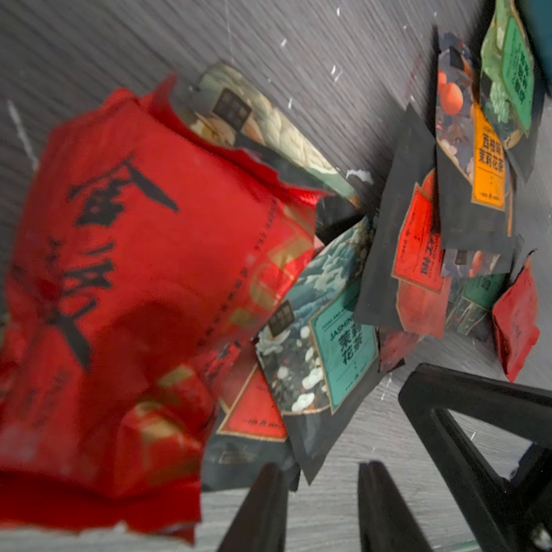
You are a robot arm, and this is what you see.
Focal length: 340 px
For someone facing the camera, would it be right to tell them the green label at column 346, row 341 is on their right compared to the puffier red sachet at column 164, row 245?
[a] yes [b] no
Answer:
b
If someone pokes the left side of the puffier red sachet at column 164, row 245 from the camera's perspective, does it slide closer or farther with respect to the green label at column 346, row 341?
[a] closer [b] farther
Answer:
a
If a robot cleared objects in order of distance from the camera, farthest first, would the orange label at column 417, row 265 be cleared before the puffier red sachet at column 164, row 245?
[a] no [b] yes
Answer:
b
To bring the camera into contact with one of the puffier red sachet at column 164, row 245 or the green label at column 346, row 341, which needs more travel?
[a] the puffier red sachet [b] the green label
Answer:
b
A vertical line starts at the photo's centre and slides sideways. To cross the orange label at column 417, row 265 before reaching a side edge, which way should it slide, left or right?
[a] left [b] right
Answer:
b
